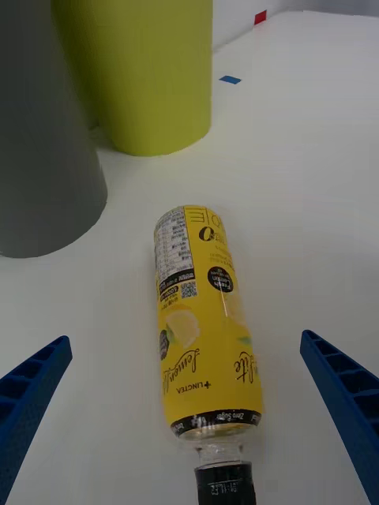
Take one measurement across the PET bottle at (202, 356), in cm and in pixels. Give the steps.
True size ≈ 5.9 cm
Edges: (160, 360), (252, 352)
Apparent size = √((252 − 160)² + (360 − 352)²) = 92 px
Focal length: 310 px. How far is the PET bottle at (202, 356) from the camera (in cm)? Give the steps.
Distance from the camera = focal length × true size / apparent size = 310 × 5.9 / 92 = 19.9 cm
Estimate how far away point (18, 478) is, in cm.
20.3
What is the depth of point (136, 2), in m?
0.281
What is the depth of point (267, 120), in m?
0.437
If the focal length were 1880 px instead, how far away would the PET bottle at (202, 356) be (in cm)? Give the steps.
Distance from the camera = focal length × true size / apparent size = 1880 × 5.9 / 92 = 120.6 cm
